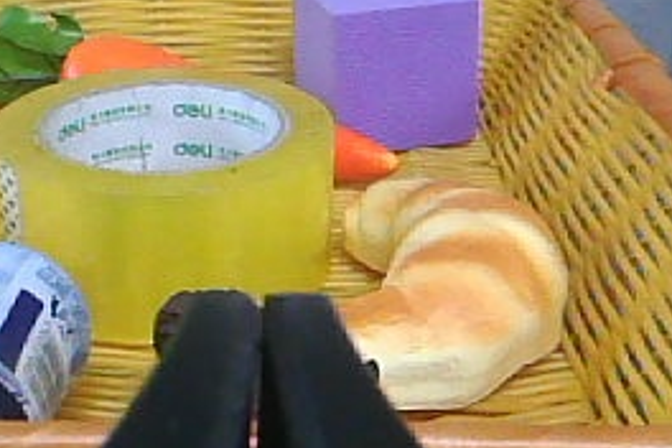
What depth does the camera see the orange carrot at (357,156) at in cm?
45.8 cm

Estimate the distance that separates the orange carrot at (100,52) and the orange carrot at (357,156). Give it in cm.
11.2 cm

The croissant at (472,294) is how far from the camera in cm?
32.1 cm

